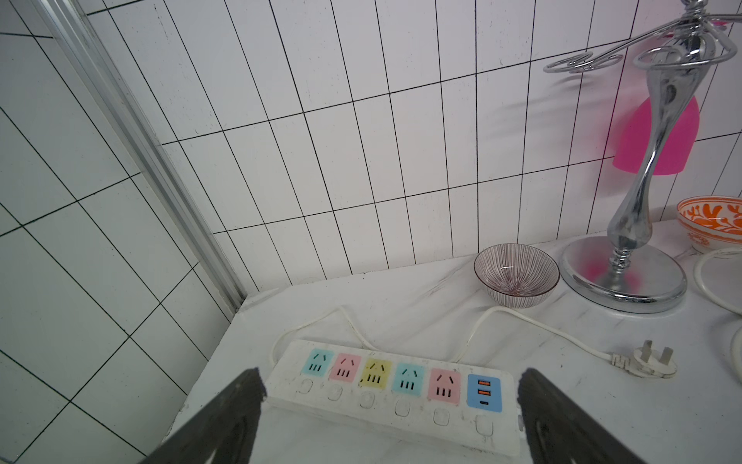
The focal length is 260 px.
**Give the plug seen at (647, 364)'s location relative to the fingertip point as (x, y, z) in cm; axes follow the camera with x forward, y left, z up.**
(17.5, -27.4, -7.8)

